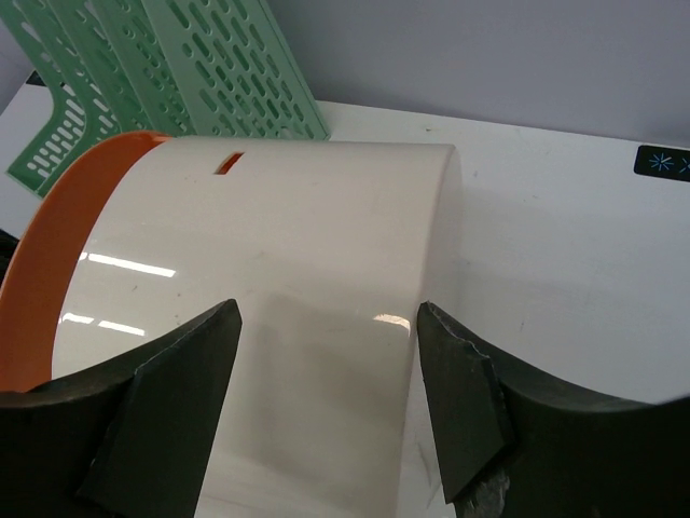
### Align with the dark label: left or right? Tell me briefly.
Hmm, right.

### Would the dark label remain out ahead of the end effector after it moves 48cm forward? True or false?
false

